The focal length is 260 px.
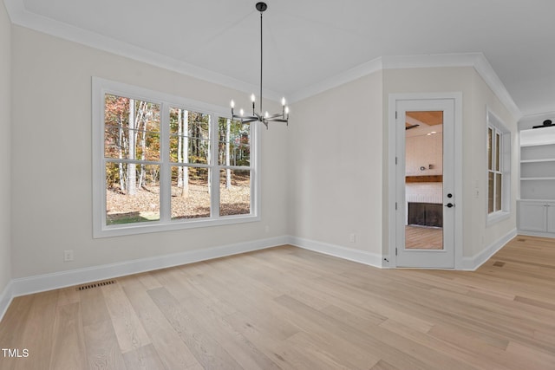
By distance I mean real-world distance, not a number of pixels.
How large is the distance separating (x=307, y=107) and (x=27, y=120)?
12.9 ft

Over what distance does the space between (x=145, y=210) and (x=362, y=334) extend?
3.16m

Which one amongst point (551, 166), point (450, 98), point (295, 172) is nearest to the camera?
point (450, 98)

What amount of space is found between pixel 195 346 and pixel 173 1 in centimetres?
308

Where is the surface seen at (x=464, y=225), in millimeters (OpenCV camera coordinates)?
(2578, 562, 3635)

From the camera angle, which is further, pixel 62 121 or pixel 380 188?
pixel 380 188

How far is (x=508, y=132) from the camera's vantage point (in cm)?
553

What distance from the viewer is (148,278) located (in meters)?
3.29

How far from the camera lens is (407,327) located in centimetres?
216

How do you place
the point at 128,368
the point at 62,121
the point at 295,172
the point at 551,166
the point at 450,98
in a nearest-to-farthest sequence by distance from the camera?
the point at 128,368 < the point at 62,121 < the point at 450,98 < the point at 295,172 < the point at 551,166

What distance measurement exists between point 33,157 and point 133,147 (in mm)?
1027

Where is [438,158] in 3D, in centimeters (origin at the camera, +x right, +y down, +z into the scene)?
(227, -38, 371)

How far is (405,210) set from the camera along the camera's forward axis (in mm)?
3719

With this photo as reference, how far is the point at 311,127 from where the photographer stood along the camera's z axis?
16.0 feet

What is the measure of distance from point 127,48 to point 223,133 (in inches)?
69.1

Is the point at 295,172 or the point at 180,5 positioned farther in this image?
the point at 295,172

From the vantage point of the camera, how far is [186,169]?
4137 mm

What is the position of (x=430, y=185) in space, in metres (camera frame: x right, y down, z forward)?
(2.17, 0.01, 3.73)

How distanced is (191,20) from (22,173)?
2.43m

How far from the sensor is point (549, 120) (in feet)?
19.8

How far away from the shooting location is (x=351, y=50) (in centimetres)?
352

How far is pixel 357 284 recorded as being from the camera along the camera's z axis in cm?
313
